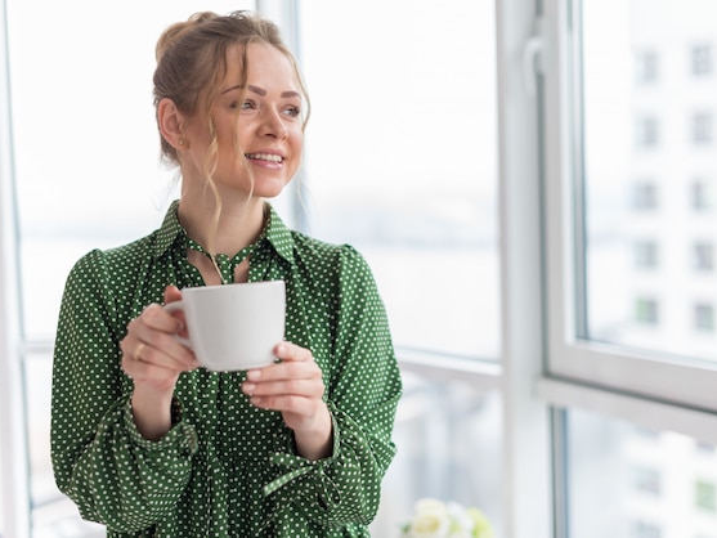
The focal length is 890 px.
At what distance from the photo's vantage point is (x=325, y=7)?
2286 millimetres

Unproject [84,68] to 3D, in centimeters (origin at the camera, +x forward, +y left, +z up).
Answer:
(226, 69, 51)

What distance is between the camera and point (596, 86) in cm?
161

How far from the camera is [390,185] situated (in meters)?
2.10

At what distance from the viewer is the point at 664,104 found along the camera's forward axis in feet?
4.86

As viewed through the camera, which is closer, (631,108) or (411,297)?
(631,108)

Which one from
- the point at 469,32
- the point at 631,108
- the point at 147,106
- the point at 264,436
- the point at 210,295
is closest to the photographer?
the point at 210,295

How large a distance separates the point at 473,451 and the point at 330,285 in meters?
0.93

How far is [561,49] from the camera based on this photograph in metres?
1.62

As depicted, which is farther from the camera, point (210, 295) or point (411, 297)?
point (411, 297)

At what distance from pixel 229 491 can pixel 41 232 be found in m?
1.41

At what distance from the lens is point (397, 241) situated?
2.11m

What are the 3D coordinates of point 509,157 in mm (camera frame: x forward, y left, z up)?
(1647, -278, 206)

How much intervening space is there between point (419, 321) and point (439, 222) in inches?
9.7

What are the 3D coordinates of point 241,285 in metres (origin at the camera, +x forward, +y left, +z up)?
(0.84, 0.11, -0.02)

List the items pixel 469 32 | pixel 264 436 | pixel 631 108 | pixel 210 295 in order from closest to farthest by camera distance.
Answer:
pixel 210 295, pixel 264 436, pixel 631 108, pixel 469 32

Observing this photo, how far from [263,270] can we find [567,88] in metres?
0.78

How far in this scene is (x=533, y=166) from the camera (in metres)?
1.69

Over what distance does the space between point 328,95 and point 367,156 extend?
223mm

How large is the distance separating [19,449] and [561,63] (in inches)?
62.2

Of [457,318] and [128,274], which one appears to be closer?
[128,274]

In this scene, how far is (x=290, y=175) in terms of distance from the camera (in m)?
1.10

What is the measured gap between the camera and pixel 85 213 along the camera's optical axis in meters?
2.31
